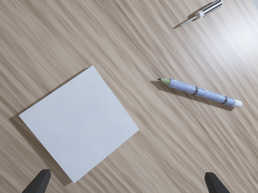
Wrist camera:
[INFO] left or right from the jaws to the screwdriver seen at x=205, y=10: right
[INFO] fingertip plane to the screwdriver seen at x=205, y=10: 236 millimetres
